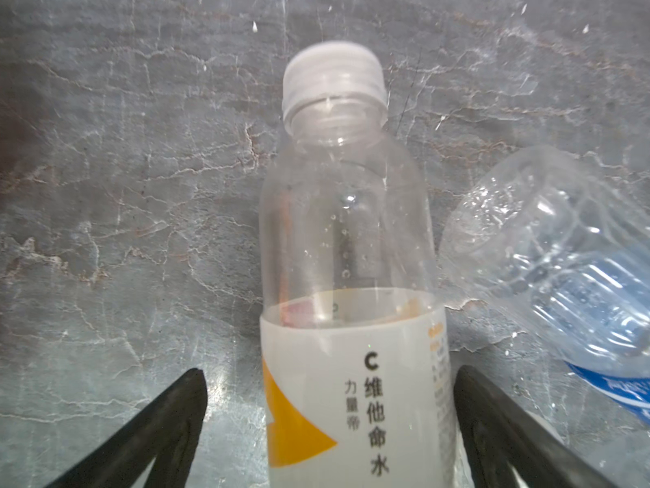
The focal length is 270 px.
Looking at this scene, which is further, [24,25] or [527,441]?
[24,25]

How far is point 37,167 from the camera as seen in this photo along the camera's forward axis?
13.1 cm

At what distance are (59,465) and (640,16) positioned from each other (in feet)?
1.242

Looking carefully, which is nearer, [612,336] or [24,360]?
[612,336]

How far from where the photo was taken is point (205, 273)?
0.443 feet

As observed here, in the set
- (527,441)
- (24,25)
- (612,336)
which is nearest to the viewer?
(527,441)

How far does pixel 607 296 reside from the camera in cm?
8.8

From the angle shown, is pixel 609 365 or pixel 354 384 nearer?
pixel 354 384

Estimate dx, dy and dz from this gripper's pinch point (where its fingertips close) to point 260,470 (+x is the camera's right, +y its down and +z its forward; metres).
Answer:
(-0.033, 0.055, 0.040)

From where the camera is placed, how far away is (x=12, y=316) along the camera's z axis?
13.0cm

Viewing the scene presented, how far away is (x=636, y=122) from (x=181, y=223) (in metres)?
0.258

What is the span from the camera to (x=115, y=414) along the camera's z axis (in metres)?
0.133

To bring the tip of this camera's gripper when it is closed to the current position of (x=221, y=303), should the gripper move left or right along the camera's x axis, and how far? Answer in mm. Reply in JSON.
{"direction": "left", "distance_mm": 52}

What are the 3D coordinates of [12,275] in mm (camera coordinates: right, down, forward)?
(-143, 13, 130)

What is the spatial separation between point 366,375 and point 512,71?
6.70 inches

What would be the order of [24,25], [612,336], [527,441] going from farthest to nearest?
1. [24,25]
2. [612,336]
3. [527,441]

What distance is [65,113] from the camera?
13.1cm

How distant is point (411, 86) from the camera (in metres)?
0.142

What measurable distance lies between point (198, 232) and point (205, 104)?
2.35 inches

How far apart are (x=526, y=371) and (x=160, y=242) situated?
198 mm

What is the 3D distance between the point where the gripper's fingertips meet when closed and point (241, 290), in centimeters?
6.4

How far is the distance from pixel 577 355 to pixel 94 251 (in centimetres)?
21.2

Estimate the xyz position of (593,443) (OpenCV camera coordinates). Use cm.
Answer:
(14.4, 10.0, 14.8)

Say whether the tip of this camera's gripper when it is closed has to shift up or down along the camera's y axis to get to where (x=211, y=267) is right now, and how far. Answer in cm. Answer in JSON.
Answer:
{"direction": "up", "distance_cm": 3.6}

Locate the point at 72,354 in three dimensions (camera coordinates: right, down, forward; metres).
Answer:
(-0.116, 0.047, 0.132)

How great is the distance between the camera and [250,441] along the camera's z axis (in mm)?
136

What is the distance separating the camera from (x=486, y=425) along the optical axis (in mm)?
80
